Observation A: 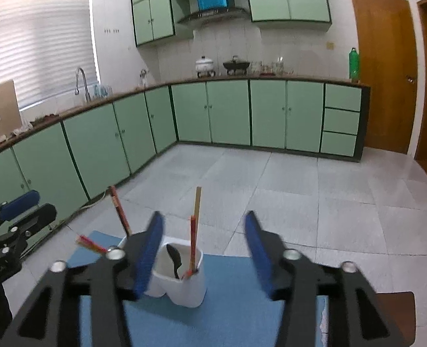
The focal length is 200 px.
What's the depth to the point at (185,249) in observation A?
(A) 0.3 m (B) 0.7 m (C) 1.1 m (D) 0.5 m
(A) 0.3 m

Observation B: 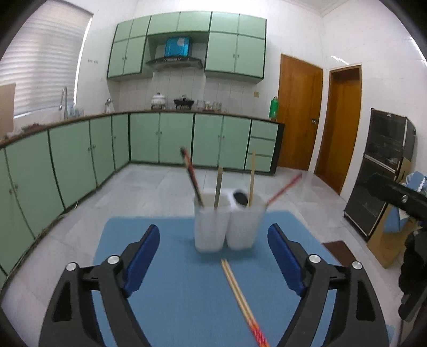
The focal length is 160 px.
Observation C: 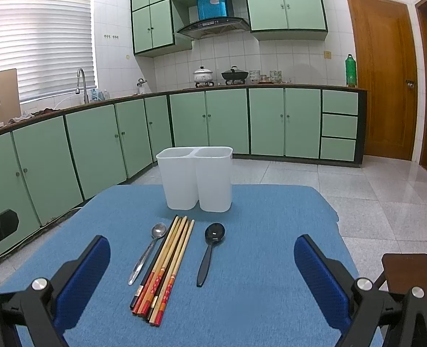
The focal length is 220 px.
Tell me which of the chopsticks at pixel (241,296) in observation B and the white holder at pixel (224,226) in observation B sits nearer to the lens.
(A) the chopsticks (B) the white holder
(A) the chopsticks

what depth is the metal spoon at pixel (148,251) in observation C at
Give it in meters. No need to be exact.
0.4 m.

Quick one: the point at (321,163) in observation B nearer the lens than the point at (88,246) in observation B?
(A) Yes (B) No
(B) No

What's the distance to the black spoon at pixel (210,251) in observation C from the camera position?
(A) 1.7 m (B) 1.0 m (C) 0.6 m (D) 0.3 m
(D) 0.3 m

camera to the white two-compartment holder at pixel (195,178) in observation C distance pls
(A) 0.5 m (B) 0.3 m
(A) 0.5 m

